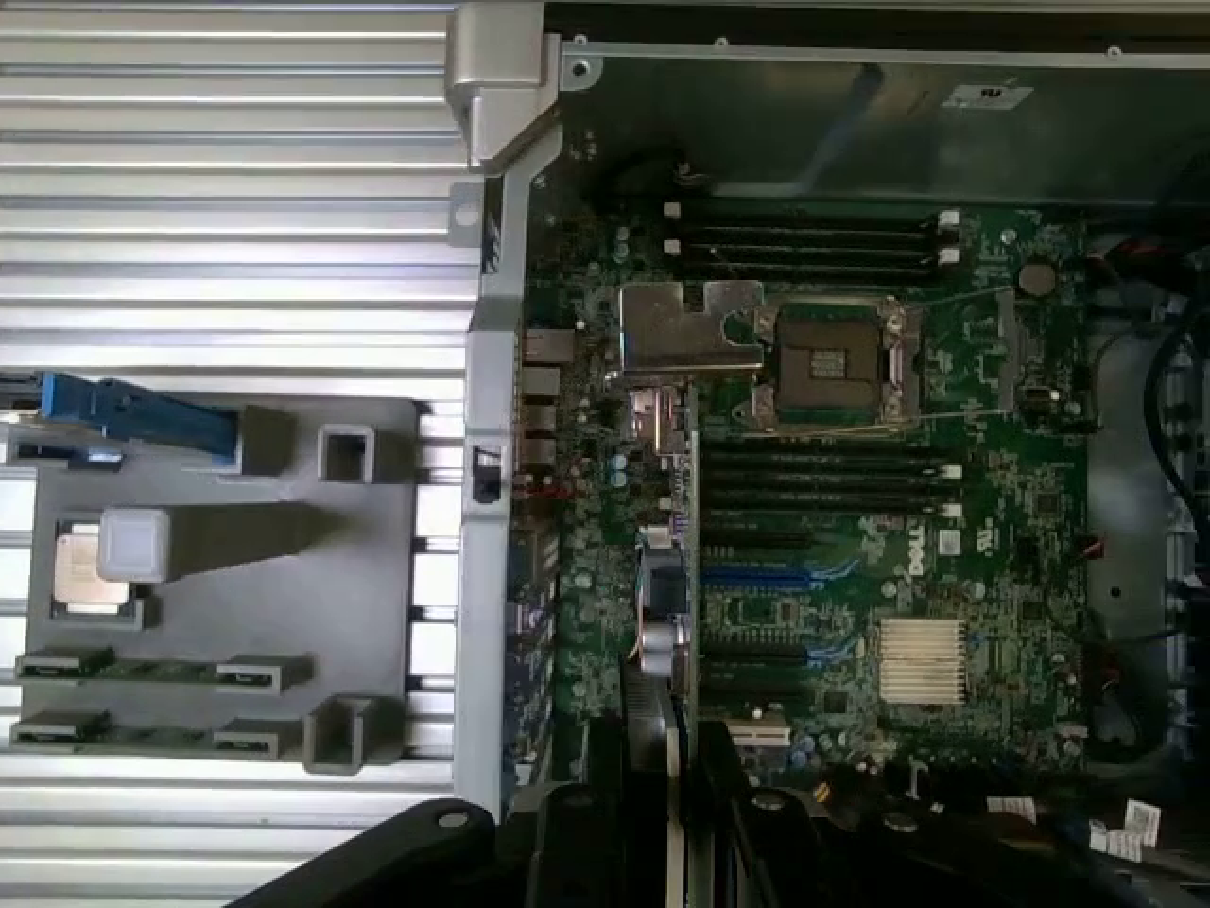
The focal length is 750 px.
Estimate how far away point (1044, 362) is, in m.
0.406
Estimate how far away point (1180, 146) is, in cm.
33.0
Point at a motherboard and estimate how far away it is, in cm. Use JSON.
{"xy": [808, 424], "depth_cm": 40.5}
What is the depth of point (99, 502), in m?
0.420
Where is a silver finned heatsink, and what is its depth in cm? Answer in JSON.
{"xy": [921, 651], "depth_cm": 40.0}
